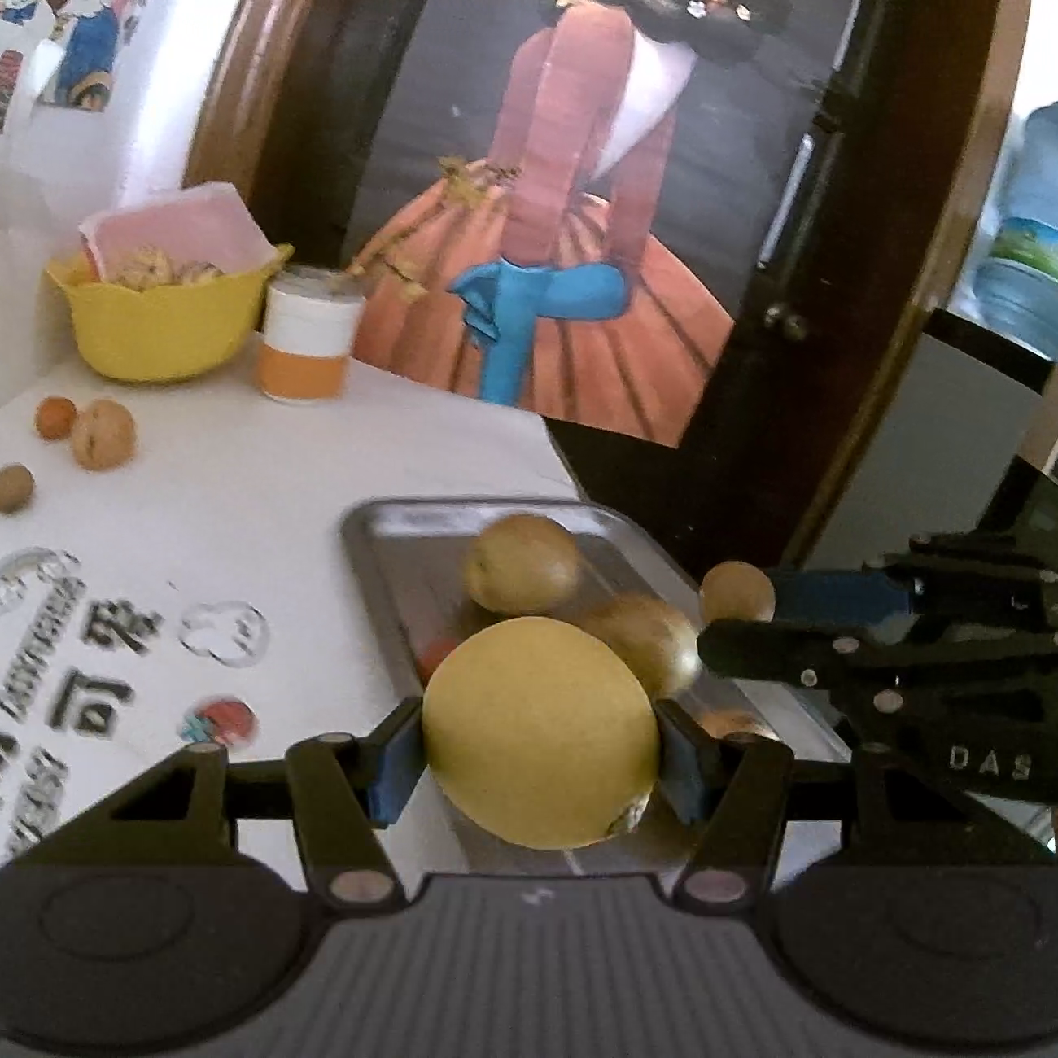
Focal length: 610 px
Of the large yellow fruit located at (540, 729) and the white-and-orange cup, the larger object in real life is the white-and-orange cup.
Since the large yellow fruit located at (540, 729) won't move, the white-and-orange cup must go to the right in the image to meet it.
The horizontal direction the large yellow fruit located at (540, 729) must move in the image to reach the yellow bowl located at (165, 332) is left.
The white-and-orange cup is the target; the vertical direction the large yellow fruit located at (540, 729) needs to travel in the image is up.
